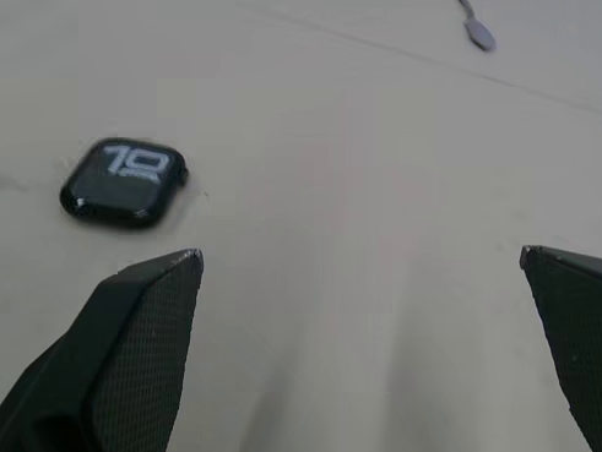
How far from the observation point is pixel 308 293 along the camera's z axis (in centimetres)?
16.2

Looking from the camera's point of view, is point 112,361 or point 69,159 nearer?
point 112,361

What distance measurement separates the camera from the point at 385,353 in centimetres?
15.2

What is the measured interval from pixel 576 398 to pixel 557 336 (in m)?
0.01

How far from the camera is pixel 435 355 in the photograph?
0.502 ft

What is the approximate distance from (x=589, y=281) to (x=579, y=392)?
0.79 inches

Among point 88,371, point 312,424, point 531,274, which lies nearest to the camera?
point 88,371

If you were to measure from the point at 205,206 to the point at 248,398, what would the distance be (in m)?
0.07

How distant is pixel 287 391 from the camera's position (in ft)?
0.45

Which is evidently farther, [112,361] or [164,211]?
[164,211]

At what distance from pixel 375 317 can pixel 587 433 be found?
3.28 inches

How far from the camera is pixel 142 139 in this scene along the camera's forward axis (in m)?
0.20

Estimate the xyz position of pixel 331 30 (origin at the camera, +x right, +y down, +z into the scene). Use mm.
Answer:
(19, -123, 300)

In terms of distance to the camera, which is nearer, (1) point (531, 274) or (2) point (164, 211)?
(1) point (531, 274)

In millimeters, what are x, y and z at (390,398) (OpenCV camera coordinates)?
(26, 51, 142)

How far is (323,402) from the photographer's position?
138mm

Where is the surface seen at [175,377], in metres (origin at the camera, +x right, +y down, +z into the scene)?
(-0.022, 0.027, 0.087)

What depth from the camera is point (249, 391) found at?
136 mm

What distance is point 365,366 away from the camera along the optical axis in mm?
148

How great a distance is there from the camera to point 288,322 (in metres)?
0.15

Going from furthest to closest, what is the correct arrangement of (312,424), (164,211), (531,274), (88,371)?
(164,211) > (312,424) > (531,274) > (88,371)

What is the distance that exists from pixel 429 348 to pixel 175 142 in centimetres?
12.9

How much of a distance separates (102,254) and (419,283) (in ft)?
0.36
